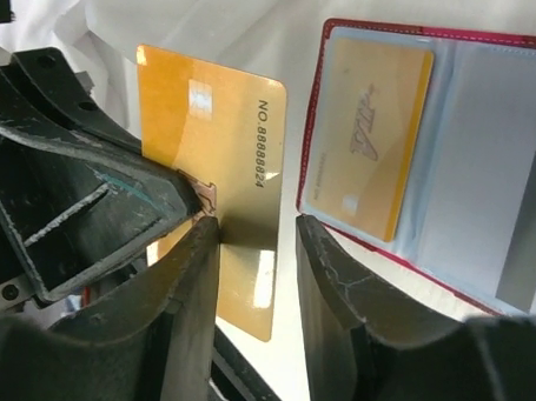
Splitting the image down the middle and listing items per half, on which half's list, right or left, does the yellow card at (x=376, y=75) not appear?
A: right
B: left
B
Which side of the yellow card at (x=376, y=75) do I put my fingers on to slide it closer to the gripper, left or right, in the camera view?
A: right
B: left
A
